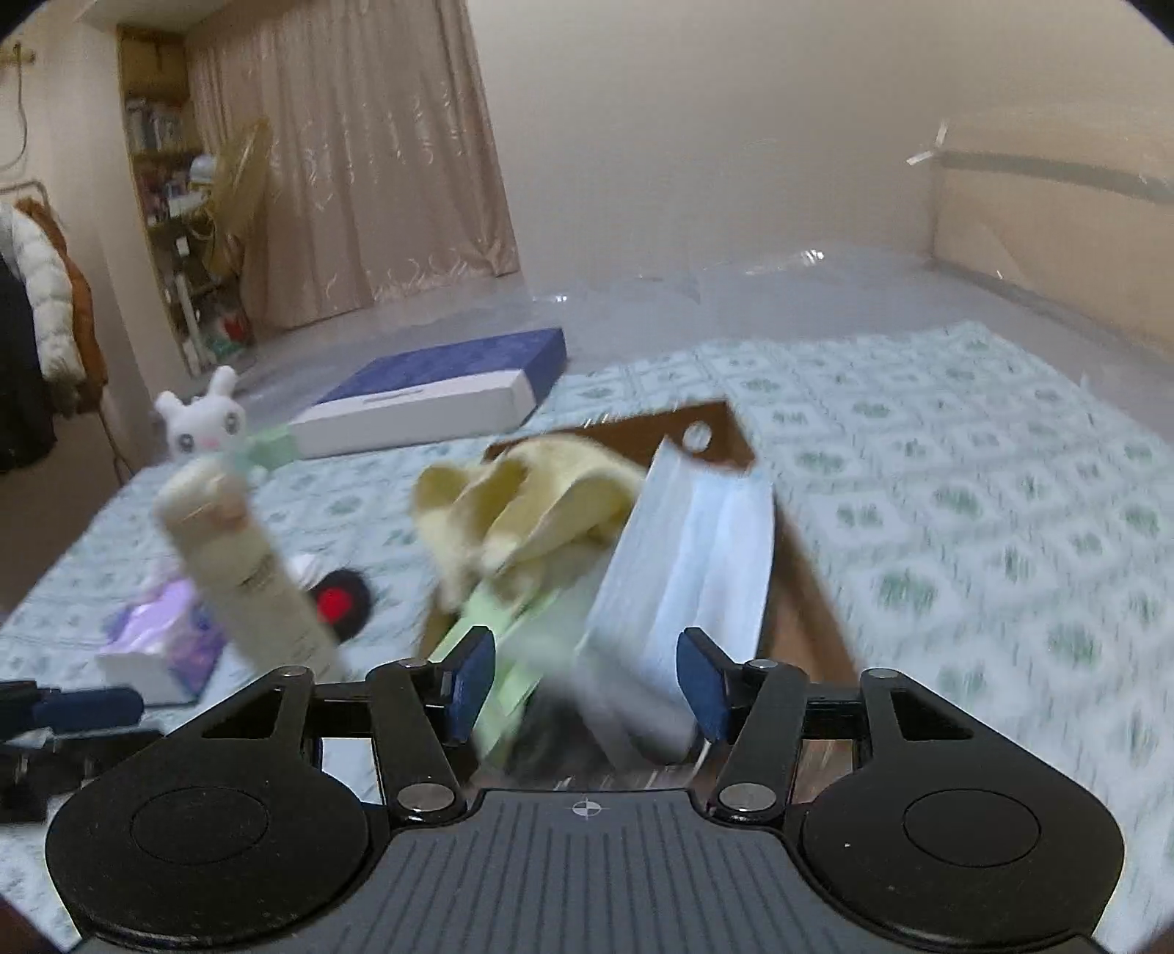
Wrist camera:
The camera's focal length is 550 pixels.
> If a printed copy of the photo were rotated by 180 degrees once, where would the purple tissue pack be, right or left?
right
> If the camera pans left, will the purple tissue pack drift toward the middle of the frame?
yes
